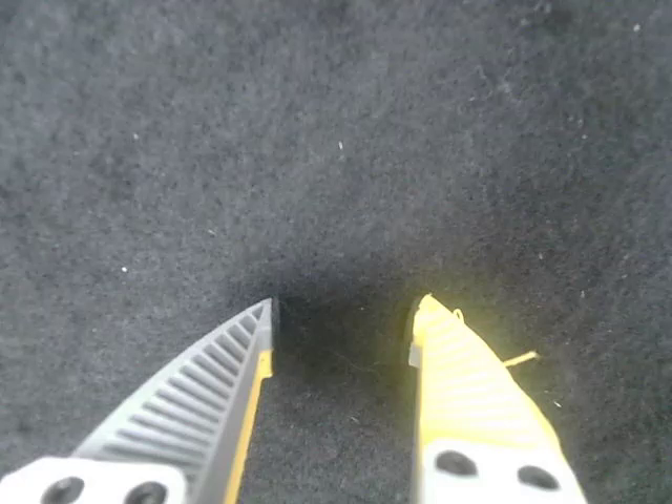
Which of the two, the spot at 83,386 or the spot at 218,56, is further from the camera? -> the spot at 83,386
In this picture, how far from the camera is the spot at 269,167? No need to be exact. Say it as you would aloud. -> five inches
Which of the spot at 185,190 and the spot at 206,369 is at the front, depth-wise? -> the spot at 206,369
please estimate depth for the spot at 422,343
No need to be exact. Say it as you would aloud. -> four inches
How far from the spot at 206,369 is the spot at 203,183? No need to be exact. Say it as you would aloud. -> two inches
